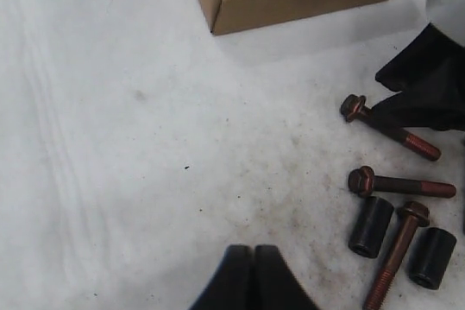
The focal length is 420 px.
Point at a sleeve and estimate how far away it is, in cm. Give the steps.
Location: (372, 227)
Endpoints: (360, 254), (381, 199)
Span in pixels = √((381 - 360)² + (254 - 199)²) = 59 px
Real span ≈ 3.6 cm
Depth = focal length × real span / span in pixels = 420 × 3.6 / 59 = 25.6 cm
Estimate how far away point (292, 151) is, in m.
0.274
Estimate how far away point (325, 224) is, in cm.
26.3
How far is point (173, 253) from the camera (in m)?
0.238
